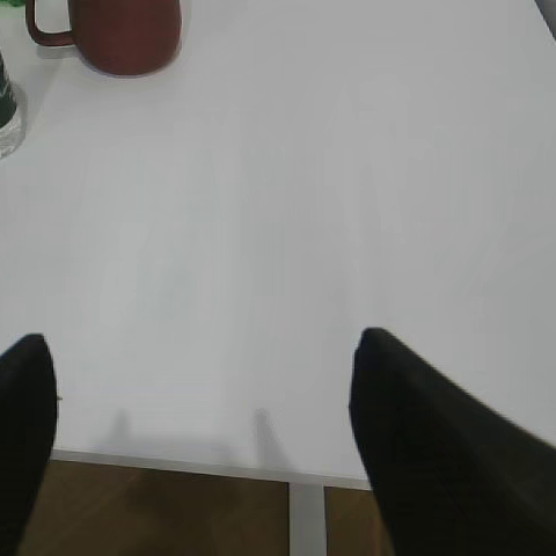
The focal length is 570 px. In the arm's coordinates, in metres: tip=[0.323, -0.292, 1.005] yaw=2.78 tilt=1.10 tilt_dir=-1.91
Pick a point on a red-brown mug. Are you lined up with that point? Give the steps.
Red-brown mug: at (126, 37)
Going straight down, the gripper lands at: (218, 530)
Gap right in the image ≈ -0.052 m
Gap up in the image ≈ 0.292 m
Image right, in the arm's axes = (cos(yaw), sin(yaw)) = (cos(2.78), sin(2.78)) = (-0.935, 0.354)
Image up, in the arm's axes = (-sin(yaw), cos(yaw)) = (-0.354, -0.935)
Move = gap right × image right + gap up × image up = -0.052 × (-0.935, 0.354) + 0.292 × (-0.354, -0.935) = (-0.055, -0.291) m
Target = tip + move = (0.323, -0.292) + (-0.055, -0.291) = (0.268, -0.583) m
Distance to move = √((-0.055)² + (-0.291)²) = 0.296 m
Lined up (within 0.02 m)? 0.296 ≥ 0.02, so no
